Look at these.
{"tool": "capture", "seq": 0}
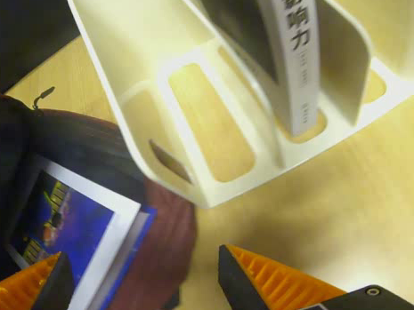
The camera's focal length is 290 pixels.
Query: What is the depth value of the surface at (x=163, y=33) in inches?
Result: Along the camera's viewing axis, the surface at (x=163, y=33) is 12.2 in out.
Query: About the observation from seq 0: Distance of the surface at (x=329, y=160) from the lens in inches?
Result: In camera coordinates, the surface at (x=329, y=160) has a depth of 10.5 in.
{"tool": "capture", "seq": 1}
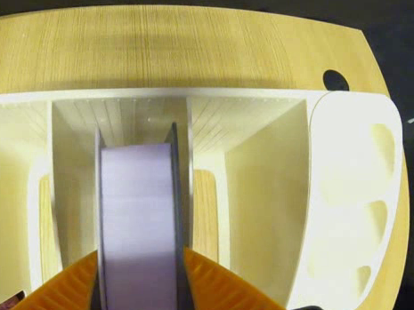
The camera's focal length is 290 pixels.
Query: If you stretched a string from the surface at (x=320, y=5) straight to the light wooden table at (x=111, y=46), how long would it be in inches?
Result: As the crow flies, the surface at (x=320, y=5) to the light wooden table at (x=111, y=46) is 12.6 in.
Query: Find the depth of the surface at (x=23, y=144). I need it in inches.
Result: The z-distance from the camera to the surface at (x=23, y=144) is 8.3 in.
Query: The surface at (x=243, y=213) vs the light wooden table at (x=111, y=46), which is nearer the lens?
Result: Of the two, the surface at (x=243, y=213) and the light wooden table at (x=111, y=46), the one nearest the camera is the surface at (x=243, y=213).
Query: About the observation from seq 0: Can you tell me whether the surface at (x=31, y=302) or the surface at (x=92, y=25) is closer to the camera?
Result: The nearer to the camera, of the surface at (x=31, y=302) and the surface at (x=92, y=25), is the surface at (x=31, y=302).
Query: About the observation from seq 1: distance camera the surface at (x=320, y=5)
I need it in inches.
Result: The distance from the camera to the surface at (x=320, y=5) is 14.0 in.
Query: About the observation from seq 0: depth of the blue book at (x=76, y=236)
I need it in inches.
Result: The blue book at (x=76, y=236) lies at roughly 9.7 in from the camera.
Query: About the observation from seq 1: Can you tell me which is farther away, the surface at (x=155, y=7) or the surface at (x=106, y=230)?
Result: When the surface at (x=155, y=7) and the surface at (x=106, y=230) are compared by camera distance, the farther is the surface at (x=155, y=7).
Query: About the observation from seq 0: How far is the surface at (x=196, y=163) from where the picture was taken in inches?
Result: The surface at (x=196, y=163) sits 12.0 in from the camera.
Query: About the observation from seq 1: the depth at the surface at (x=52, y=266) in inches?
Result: The distance from the camera to the surface at (x=52, y=266) comes out to 10.8 in.
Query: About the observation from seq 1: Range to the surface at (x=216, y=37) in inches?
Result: The distance from the camera to the surface at (x=216, y=37) comes out to 15.5 in.
